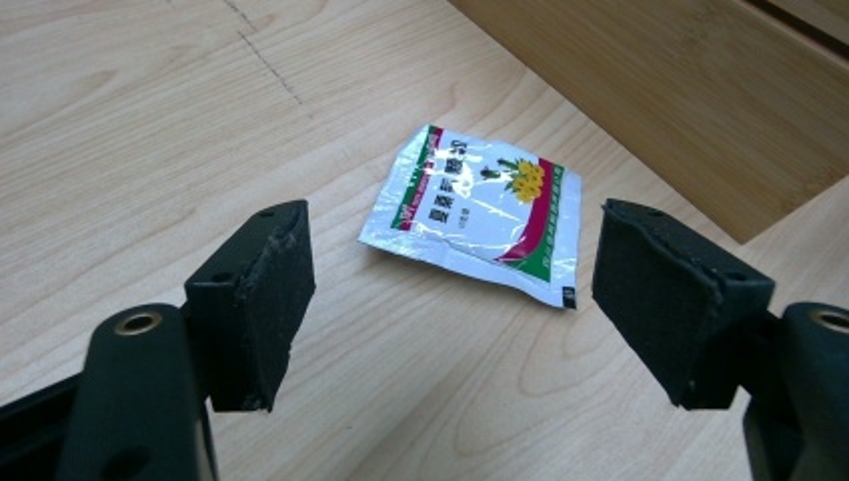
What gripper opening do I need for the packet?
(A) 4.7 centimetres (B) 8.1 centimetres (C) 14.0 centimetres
B
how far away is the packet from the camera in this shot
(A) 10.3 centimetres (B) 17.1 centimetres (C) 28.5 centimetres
B
